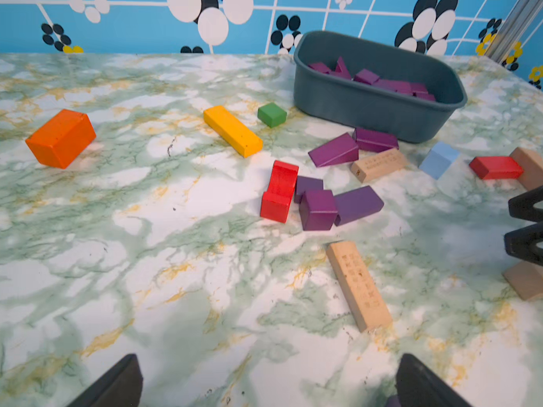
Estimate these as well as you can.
Query: With the camera turning leftward, would whatever is at the centre of the current view leave the shot later or earlier than the storage bin at pixel (362, 106)?
Result: later
Query: Should a rope on the bar be pulled leftwards to centre it in the frame?
Result: yes
